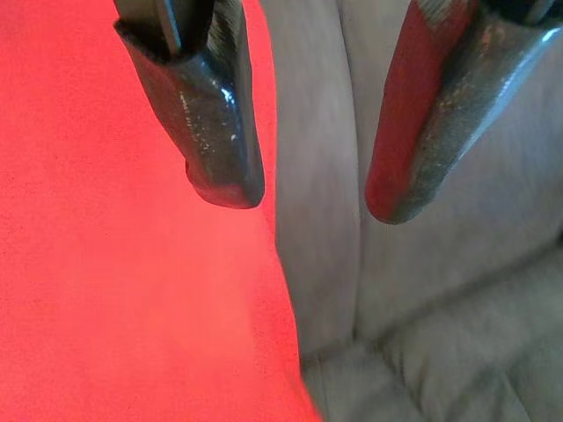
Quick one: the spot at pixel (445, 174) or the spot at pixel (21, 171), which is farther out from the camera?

The spot at pixel (21, 171).

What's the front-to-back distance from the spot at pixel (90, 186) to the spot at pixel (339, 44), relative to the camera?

189 millimeters.

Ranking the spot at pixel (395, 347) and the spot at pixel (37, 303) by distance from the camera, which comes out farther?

The spot at pixel (395, 347).

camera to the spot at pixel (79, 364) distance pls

180 millimeters.

